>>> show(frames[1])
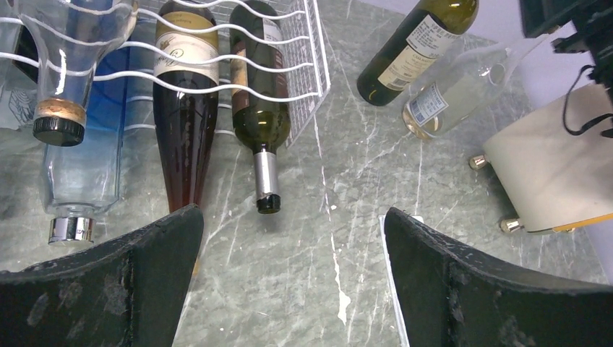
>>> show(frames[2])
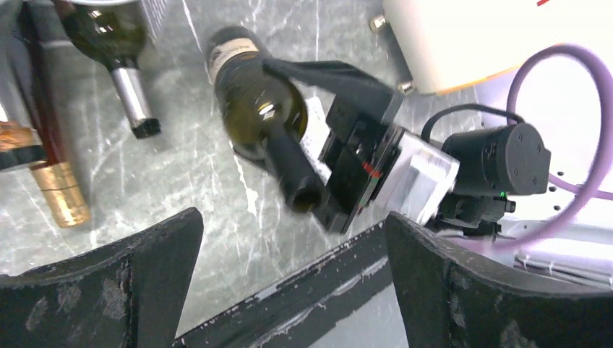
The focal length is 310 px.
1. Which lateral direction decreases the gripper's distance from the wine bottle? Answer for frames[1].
right
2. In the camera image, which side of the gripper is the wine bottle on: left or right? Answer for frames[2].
left
